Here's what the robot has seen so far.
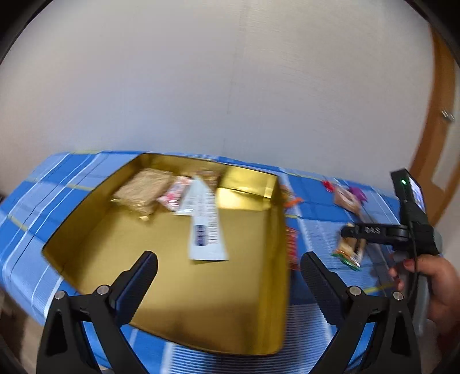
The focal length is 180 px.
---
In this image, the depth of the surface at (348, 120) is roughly 39.2 cm.
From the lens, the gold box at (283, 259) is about 16.5 cm away.
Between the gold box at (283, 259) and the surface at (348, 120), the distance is 47.6 cm.
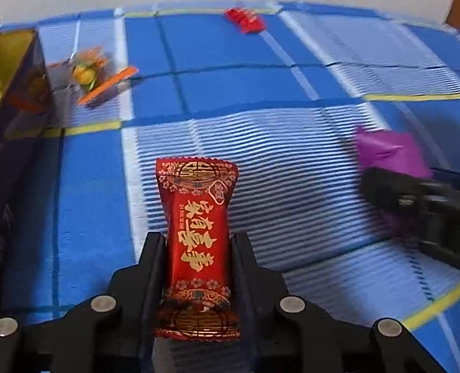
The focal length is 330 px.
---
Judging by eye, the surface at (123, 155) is 17.3 cm from the camera.
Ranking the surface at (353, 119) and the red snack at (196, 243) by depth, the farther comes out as the surface at (353, 119).
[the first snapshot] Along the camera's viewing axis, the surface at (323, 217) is 29.6 cm out.
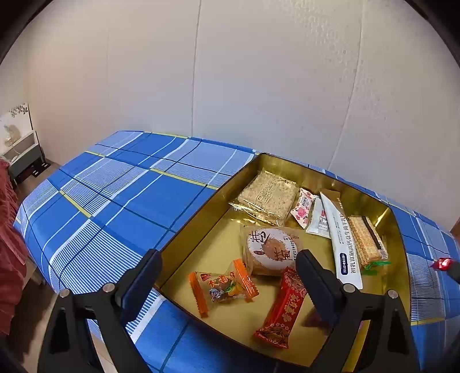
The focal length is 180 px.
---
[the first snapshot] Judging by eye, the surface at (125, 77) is 33.2 cm from the camera.
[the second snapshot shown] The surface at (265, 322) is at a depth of 7.7 cm.
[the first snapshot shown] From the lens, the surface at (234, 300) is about 16.7 cm away.
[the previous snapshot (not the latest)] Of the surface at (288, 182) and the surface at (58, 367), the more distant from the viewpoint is the surface at (288, 182).
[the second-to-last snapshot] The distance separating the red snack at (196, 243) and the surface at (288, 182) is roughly 7.8 cm.
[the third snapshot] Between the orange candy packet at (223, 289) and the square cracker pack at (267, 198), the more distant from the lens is the square cracker pack.
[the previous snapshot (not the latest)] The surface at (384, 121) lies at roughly 22.2 cm from the camera.
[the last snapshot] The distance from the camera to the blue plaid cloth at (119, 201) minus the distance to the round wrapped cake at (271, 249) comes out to 6.7 cm.
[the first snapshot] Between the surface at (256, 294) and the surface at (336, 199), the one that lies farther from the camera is the surface at (336, 199).
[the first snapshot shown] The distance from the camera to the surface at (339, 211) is 32.2 cm.
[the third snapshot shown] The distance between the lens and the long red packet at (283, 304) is 13.9 cm.
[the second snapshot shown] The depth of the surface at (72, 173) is 16.1 cm.
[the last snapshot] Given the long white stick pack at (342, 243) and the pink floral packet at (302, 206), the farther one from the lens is the pink floral packet.
